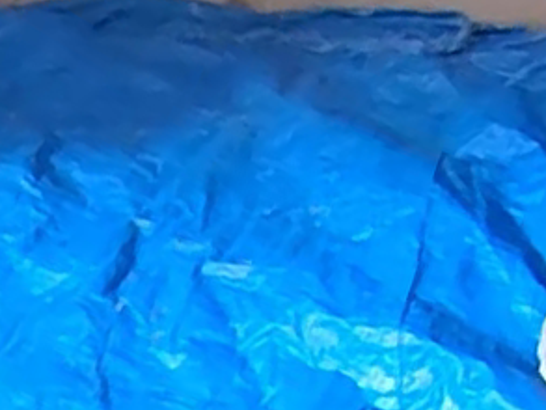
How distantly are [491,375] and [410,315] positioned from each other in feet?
0.319

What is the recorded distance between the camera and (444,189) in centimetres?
123.8

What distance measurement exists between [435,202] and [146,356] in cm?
33.1

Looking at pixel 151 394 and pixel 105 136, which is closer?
pixel 151 394

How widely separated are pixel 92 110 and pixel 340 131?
0.963 feet

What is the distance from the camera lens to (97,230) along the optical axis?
127.6cm

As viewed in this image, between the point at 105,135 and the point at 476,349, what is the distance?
0.519 metres

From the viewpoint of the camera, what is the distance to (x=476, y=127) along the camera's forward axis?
131.6cm

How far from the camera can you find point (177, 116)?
1366 mm

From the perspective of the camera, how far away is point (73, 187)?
132.4 centimetres

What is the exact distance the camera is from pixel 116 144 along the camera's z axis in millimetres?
1348

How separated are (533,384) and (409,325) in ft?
0.421

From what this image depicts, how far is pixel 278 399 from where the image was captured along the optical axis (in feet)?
3.593

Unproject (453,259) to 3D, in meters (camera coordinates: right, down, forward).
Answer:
(0.178, 0.054, 1.152)

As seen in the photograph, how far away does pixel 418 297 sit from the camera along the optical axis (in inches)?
43.78

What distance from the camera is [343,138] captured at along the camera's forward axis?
129.9 cm

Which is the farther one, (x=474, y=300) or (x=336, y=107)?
(x=336, y=107)

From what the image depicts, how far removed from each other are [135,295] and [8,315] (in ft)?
0.412

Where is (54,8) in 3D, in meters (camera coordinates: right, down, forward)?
(-0.267, -0.242, 1.482)

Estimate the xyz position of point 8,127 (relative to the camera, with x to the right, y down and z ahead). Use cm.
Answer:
(-30.0, -8.8, 137.7)

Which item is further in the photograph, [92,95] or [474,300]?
[92,95]
